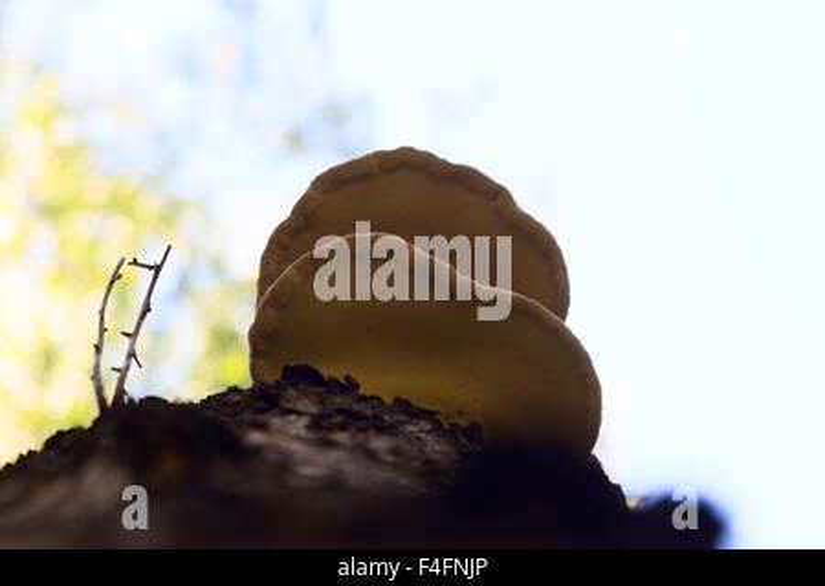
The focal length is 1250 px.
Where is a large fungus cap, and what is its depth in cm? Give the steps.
Location: (437, 352)
Edges: (261, 304), (598, 400)
Apparent size = sqrt((598 - 261)^2 + (400 - 304)^2) = 350 px
True size ≈ 15.6 cm
Depth = focal length * true size / apparent size = 1250 * 15.6 / 350 = 55.7 cm
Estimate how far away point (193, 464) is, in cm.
43.7
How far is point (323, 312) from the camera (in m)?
0.56
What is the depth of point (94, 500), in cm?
44.7
